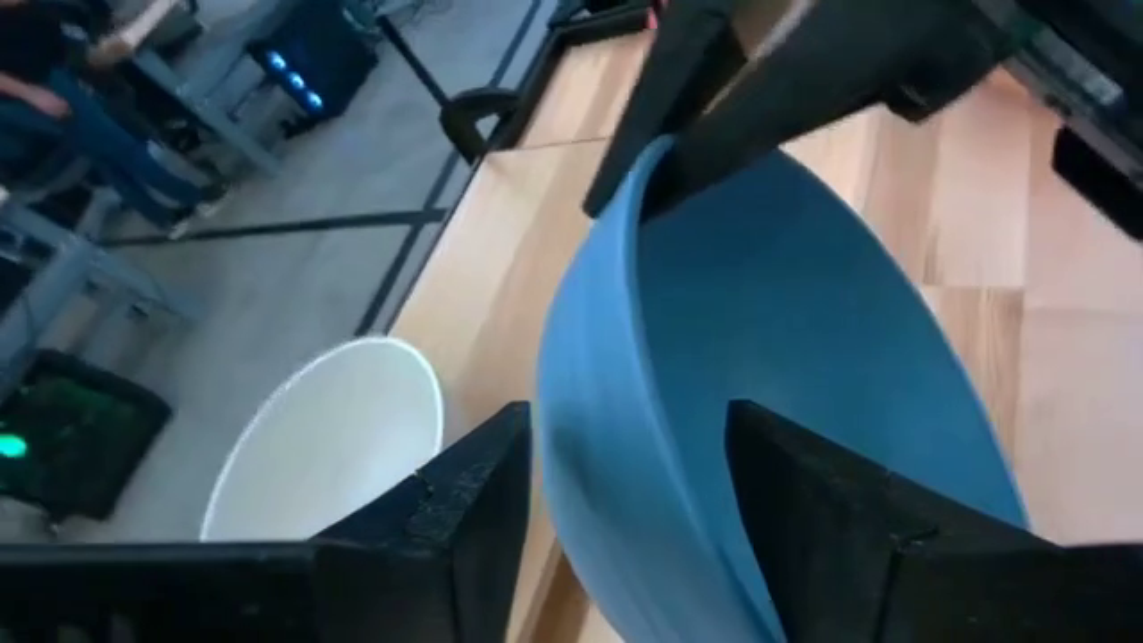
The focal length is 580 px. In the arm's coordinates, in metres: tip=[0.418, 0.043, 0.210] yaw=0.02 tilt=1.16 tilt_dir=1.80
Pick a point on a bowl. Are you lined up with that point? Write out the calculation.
Bowl: pixel (767, 306)
Where the gripper would land if lowered vertically: (630, 429)
Gap right in the picture ≈ 0.029 m
Gap up in the picture ≈ 0.067 m
Picture right, in the arm's axes = (cos(yaw), sin(yaw)) = (cos(0.02), sin(0.02)) = (1.000, 0.020)
Picture up, in the arm's axes = (-sin(yaw), cos(yaw)) = (-0.020, 1.000)
Move = gap right × picture right + gap up × picture up = 0.029 × (1.000, 0.020) + 0.067 × (-0.020, 1.000) = (0.028, 0.068) m
Goal = tip + move = (0.418, 0.043) + (0.028, 0.068) = (0.446, 0.111) m
Distance to move = √(0.028² + 0.068²) = 0.074 m
Lined up (within 0.02 m)? 0.074 ≥ 0.02, so no
